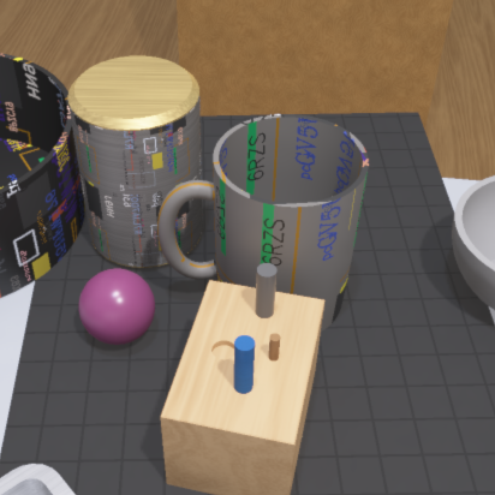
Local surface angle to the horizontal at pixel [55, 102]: 90°
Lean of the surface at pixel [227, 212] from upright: 1°
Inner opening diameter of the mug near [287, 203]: 2.9 in
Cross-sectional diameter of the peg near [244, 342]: 0.4 in
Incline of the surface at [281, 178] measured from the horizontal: 89°
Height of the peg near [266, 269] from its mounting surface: 1.1 in
